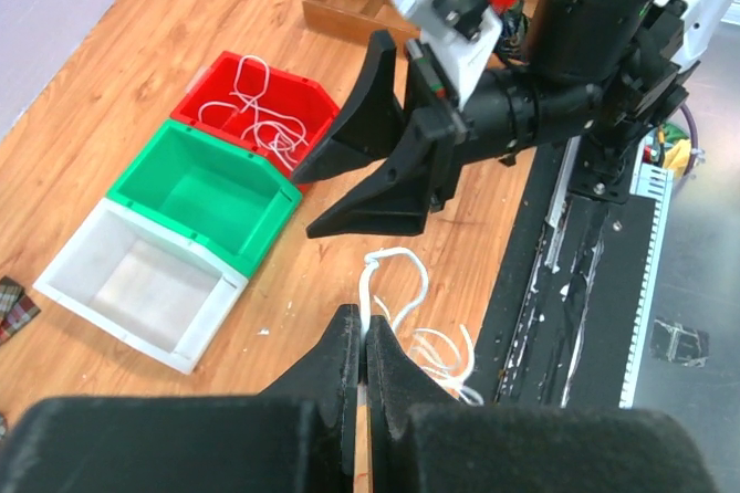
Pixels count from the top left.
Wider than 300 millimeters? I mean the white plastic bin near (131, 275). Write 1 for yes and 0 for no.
0
